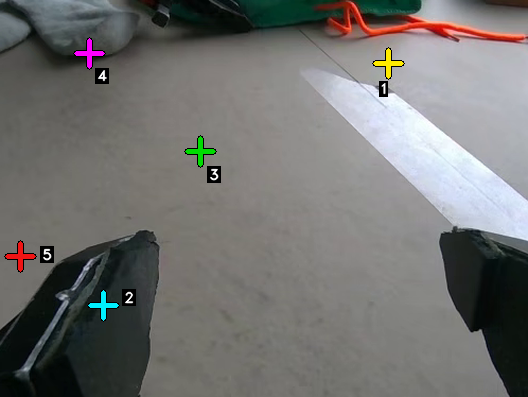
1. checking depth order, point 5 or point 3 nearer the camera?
point 5
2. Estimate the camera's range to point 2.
0.069 m
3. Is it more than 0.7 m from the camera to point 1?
no
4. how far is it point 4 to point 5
0.202 m
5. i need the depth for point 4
0.330 m
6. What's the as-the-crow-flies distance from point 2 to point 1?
0.348 m
